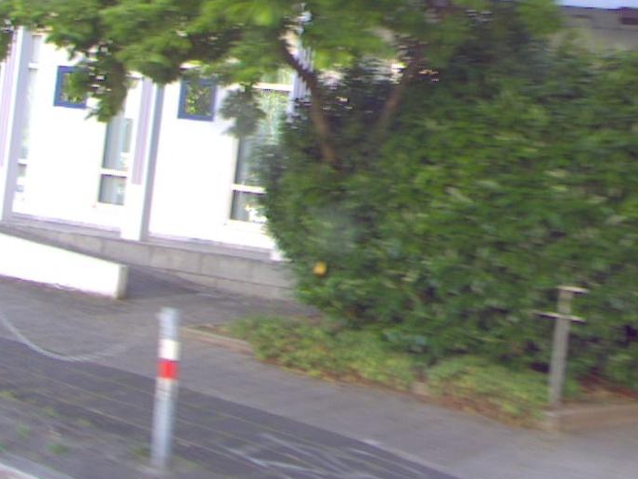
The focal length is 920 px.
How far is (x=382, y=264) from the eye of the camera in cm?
777

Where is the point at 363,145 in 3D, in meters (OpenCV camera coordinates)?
(0.46, -0.87, 8.86)

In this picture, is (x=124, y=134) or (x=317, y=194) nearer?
(x=317, y=194)

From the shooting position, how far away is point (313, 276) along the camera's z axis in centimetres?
866

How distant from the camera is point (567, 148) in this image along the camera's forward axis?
6.99 meters

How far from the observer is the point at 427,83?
7.92 meters

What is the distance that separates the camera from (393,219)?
7.55 metres

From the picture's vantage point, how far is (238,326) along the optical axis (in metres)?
9.42

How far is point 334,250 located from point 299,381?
1203mm

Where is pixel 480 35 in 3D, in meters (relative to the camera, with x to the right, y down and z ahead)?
(1.49, -1.80, 8.29)

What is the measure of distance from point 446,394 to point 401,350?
2.89 ft

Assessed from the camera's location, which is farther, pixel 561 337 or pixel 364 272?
pixel 364 272

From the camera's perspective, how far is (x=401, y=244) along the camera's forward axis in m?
7.48

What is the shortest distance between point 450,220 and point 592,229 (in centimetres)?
112

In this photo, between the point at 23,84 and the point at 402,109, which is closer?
the point at 402,109

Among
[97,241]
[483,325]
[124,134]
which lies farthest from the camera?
[124,134]

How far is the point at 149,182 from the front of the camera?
44.7 feet

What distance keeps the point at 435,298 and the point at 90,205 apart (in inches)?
359

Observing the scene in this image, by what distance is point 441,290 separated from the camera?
23.8ft

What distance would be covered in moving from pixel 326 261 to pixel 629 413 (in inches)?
115

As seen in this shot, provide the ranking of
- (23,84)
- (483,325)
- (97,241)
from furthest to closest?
1. (23,84)
2. (97,241)
3. (483,325)

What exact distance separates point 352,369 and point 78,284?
490 centimetres

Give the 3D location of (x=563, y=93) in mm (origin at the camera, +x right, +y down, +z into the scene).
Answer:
(2009, -1155, 7305)
